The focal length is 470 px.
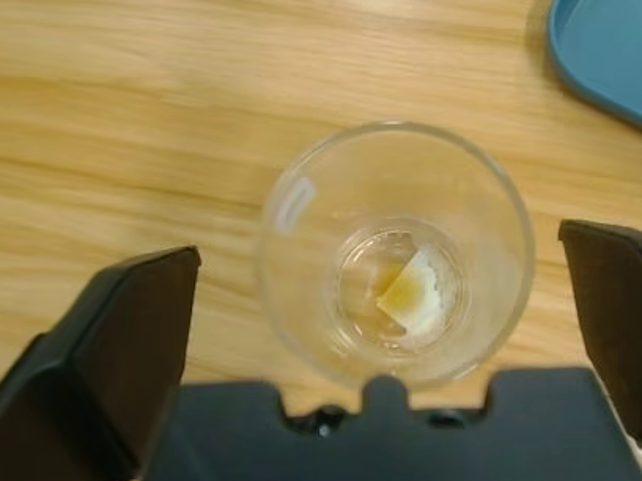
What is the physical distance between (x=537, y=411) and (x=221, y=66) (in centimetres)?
22.4

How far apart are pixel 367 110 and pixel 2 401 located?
182 millimetres

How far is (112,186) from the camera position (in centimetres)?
23.3

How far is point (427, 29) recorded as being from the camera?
221 mm

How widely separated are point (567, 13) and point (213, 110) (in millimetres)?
167

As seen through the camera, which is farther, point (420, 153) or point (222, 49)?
point (222, 49)

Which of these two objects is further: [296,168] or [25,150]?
[25,150]

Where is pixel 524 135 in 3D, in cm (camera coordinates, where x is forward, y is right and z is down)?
(20.1, 8.9, -4.6)

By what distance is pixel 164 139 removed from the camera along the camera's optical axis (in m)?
0.233

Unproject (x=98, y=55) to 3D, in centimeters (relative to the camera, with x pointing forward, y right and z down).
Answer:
(25.1, -10.8, -9.0)

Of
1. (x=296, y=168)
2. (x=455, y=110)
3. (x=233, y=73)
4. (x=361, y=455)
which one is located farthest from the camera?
(x=233, y=73)

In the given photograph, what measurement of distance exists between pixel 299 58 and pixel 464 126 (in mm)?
84

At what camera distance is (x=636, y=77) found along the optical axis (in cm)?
19.6

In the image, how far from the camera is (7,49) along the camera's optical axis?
0.263 metres

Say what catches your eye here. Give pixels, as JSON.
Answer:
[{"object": "clear tumbler", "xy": [395, 253]}]

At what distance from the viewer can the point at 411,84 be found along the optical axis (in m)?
0.216

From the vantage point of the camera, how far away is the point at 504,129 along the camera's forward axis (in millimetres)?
203

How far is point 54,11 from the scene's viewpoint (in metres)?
0.263
